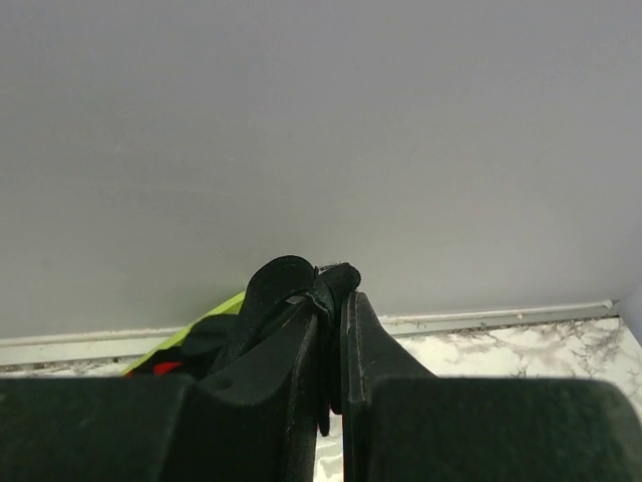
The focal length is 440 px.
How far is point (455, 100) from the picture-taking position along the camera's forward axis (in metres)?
0.358

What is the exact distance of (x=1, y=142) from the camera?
0.312 meters

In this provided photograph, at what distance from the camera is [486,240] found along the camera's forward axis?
552 millimetres

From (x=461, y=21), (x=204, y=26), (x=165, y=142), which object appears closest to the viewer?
(x=204, y=26)

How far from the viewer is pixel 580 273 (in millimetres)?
703

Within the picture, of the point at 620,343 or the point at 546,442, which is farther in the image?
the point at 620,343

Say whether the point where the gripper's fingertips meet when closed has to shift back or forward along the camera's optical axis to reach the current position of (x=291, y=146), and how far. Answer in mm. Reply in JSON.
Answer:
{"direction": "forward", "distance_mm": 217}

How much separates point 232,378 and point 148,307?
466 millimetres

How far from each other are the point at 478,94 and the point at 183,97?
0.234 m

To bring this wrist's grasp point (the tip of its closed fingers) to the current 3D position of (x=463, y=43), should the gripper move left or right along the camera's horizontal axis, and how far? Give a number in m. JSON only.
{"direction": "right", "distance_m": 0.101}

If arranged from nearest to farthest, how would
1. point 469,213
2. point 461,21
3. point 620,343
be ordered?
point 461,21
point 469,213
point 620,343

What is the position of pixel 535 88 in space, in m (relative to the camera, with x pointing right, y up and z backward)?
(0.185, 0.132, -0.362)

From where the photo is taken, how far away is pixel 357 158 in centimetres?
39.2

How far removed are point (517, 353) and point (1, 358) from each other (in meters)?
0.682

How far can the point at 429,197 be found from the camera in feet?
1.499

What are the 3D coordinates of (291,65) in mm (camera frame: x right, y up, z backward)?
(-20, 122, -307)

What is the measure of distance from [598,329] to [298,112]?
2.421ft

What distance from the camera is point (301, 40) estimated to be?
0.293m

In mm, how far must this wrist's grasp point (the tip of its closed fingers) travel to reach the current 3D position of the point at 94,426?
118

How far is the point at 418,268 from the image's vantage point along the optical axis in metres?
0.572

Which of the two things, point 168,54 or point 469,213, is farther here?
point 469,213

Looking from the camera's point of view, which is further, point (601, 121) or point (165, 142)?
point (601, 121)

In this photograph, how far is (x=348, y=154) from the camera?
0.385 metres

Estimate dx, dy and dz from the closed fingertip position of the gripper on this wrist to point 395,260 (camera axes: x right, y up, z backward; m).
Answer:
(0.090, -0.004, -0.393)

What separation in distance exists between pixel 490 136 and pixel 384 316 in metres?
0.338

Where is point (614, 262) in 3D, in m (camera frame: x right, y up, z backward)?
(0.501, -0.037, -0.699)

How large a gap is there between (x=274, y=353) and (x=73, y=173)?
0.319 meters
